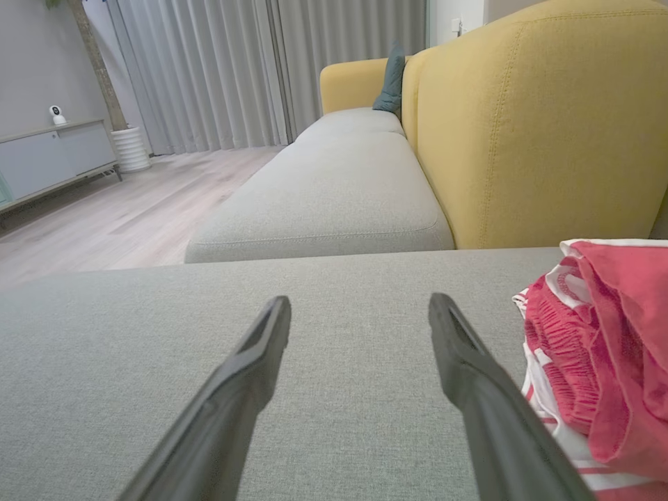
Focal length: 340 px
closest to cam between pixel <33, 141> and pixel <353, 144>?
I'd say pixel <353, 144>.
Which object, pixel <236, 206> or pixel <117, 165>, has more distance to the camera?
Pixel <117, 165> lies farther out.
Okay, pixel <145, 193> versus pixel <378, 235>: which one's closer to the camera?
Should be pixel <378, 235>.
